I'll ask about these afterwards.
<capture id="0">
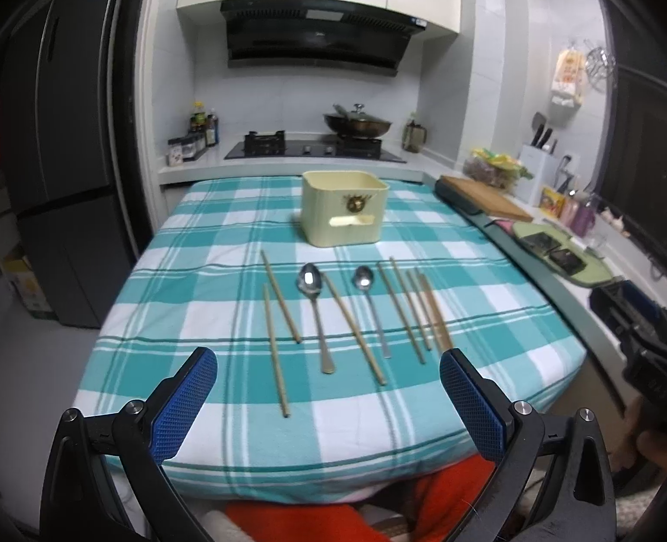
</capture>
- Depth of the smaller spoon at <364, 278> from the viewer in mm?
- About 448mm from the camera.
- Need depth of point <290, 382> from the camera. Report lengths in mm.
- The depth is 293mm.
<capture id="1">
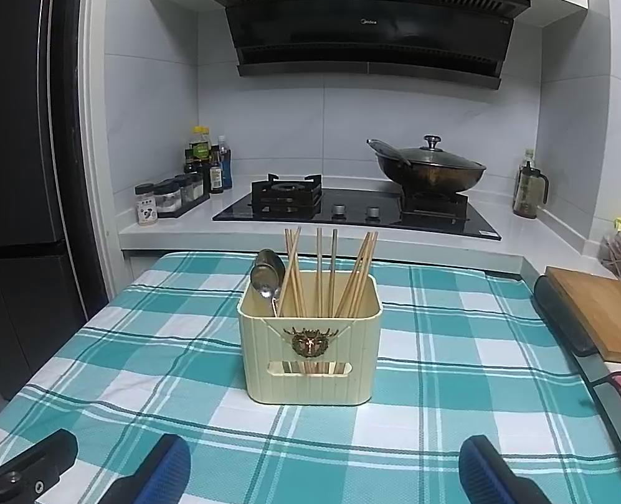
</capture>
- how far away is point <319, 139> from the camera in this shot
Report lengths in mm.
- Approximately 1391mm.
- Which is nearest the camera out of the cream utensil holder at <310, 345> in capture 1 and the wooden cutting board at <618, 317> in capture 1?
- the cream utensil holder
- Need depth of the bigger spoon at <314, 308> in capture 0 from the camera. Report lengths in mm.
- About 404mm.
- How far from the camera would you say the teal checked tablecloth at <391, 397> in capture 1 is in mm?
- I'd say 457mm.
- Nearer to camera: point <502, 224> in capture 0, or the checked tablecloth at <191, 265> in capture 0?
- Pretty sure it's the checked tablecloth at <191, 265> in capture 0.
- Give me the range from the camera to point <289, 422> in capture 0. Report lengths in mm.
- Somewhere near 251mm.
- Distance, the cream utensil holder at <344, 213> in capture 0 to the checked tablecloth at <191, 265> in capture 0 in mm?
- Straight line: 315mm.
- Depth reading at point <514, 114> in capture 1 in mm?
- That's 1215mm.
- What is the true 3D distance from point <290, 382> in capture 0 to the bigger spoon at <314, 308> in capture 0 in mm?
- Roughly 135mm.
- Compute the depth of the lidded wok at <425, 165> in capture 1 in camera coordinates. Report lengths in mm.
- That's 961mm.
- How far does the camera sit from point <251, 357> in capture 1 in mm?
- Estimated at 428mm.
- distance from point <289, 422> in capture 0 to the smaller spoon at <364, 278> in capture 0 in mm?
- ~266mm
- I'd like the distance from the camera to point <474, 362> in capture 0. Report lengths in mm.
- Close to 332mm.
